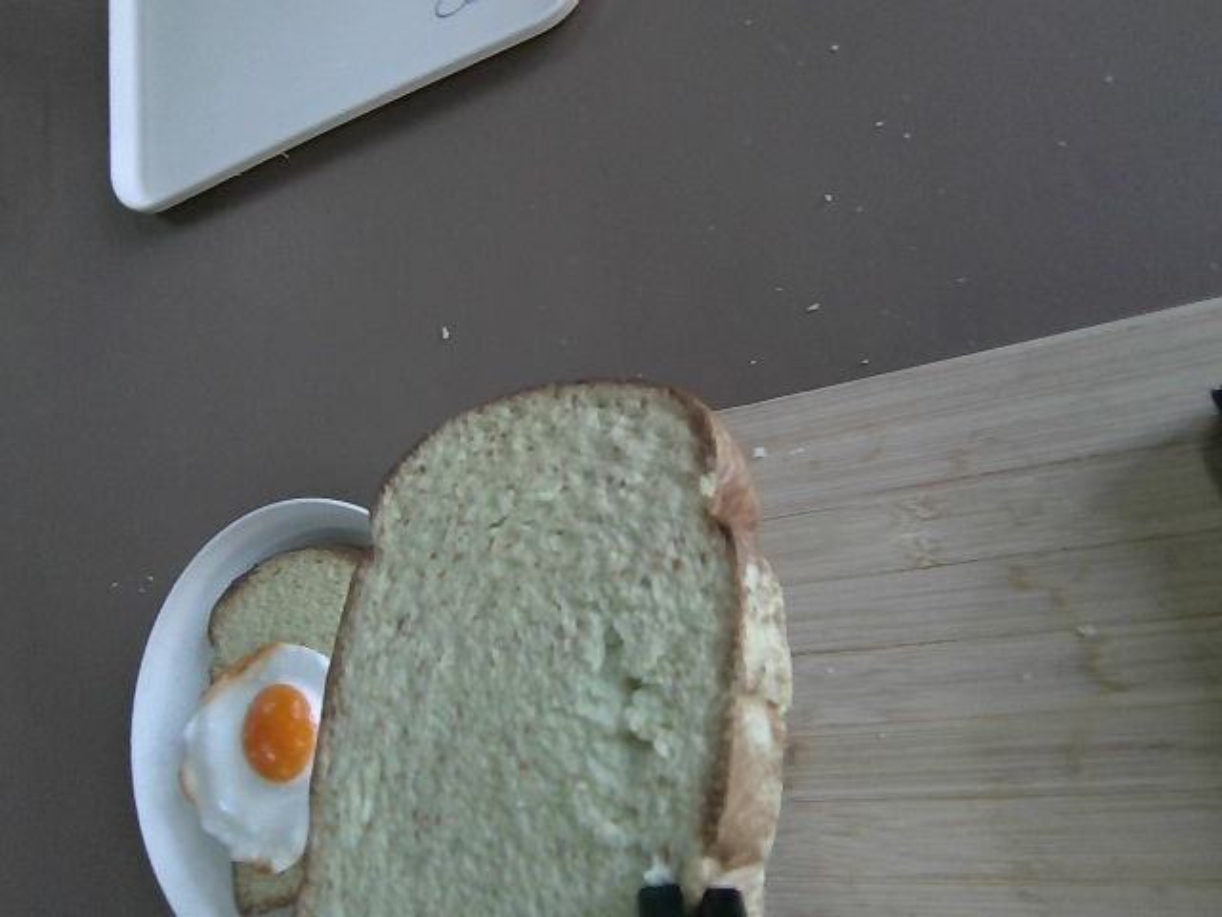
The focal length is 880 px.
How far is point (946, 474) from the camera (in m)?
0.271
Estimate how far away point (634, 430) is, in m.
0.167
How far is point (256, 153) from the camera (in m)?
0.450
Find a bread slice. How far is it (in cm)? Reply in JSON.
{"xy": [556, 652], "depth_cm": 16.1}
